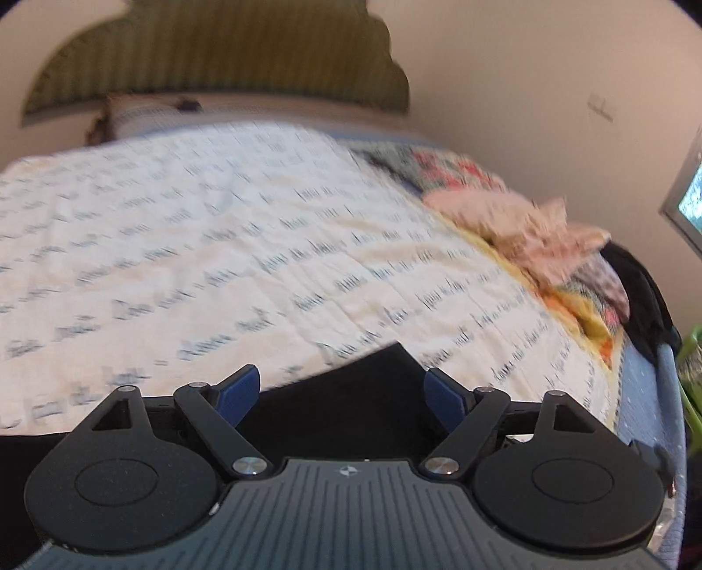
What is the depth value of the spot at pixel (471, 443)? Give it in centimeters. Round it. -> ~7 cm
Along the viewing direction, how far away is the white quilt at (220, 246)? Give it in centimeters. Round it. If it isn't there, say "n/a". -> ~36 cm
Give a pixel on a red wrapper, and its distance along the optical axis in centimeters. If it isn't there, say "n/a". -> n/a
